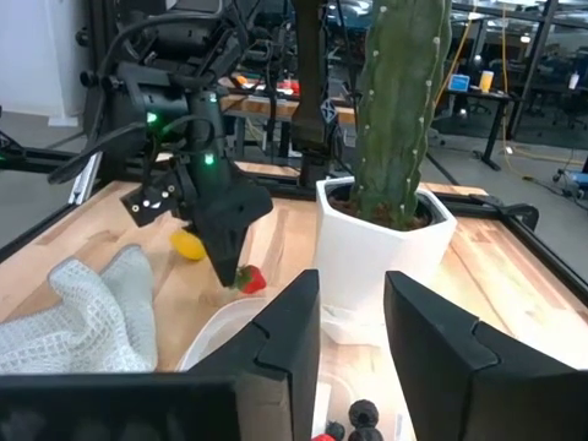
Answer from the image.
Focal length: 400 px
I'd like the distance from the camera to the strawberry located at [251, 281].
I'd say 45.1 centimetres.
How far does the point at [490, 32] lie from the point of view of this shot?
Roughly 424.9 centimetres from the viewpoint.
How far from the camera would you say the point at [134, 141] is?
It's 34.5 centimetres away.
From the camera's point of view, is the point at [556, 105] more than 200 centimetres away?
Yes
